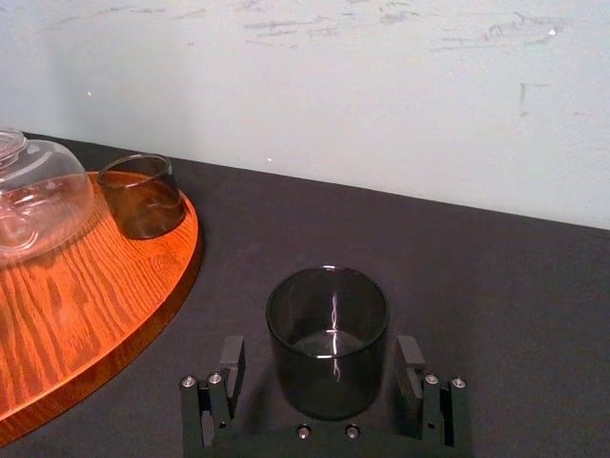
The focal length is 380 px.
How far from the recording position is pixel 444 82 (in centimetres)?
33.4

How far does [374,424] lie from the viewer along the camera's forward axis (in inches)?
8.07

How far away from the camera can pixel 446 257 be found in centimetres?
31.2

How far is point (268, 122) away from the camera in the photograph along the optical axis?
0.435m

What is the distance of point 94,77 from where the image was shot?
20.36 inches

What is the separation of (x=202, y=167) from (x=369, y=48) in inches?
10.05

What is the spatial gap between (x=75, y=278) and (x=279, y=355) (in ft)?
0.724

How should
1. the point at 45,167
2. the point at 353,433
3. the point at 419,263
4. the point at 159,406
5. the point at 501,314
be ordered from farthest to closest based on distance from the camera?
the point at 45,167, the point at 419,263, the point at 501,314, the point at 159,406, the point at 353,433

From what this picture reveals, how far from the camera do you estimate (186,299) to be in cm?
29.2

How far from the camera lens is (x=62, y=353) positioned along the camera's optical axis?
0.830 feet

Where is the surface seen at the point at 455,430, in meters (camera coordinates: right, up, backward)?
(0.054, -0.072, -0.136)

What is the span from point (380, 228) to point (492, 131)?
13.3 cm

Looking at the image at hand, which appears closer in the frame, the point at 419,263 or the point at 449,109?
the point at 419,263

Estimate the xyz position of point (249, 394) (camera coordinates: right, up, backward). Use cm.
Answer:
(-3.5, -9.5, -22.3)

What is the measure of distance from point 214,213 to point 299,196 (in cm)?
9.2

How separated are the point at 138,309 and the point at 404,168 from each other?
0.284 m

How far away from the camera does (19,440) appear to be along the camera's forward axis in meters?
0.209

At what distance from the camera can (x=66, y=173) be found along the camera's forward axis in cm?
35.1

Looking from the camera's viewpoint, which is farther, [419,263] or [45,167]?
[45,167]

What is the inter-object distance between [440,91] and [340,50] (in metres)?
0.102

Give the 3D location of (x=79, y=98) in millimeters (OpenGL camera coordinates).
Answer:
(-339, 203, -555)

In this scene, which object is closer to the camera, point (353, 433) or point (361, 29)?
point (353, 433)

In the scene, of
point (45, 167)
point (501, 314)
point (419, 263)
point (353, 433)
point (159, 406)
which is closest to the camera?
point (353, 433)
